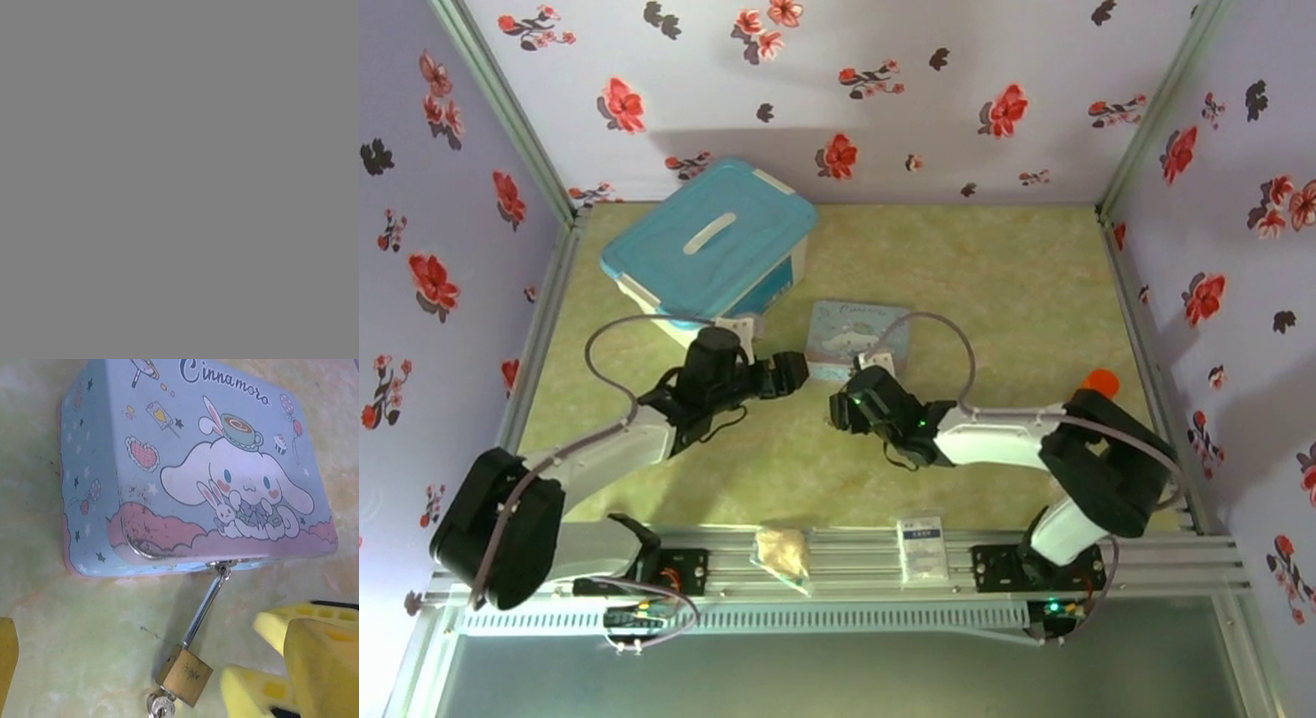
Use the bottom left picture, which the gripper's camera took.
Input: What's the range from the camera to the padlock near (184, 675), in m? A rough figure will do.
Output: Around 0.21 m
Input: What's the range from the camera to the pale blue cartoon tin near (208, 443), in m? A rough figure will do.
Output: Around 0.20 m
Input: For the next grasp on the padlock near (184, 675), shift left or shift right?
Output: Right
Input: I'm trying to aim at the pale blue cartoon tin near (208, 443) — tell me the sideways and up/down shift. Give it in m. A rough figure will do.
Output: Right by 0.03 m; up by 0.01 m
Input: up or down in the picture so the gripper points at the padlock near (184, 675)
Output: Down
